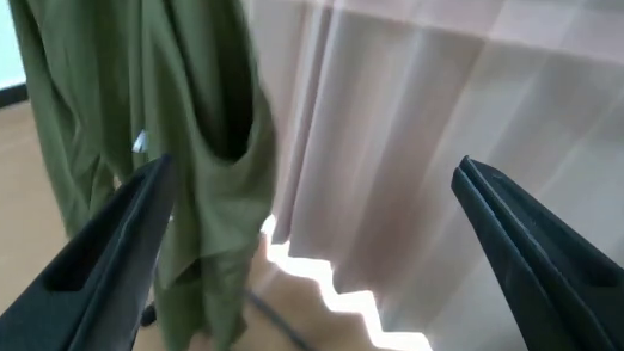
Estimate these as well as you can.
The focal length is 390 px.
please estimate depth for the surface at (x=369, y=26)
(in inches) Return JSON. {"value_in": 26.4}
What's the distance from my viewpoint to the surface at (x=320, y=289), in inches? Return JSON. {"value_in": 44.5}
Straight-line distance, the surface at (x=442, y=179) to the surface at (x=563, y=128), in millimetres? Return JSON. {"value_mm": 219}
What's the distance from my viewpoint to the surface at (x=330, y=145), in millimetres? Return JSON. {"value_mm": 872}
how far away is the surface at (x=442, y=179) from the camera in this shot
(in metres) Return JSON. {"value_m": 0.755}
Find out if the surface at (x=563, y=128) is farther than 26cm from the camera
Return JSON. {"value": true}
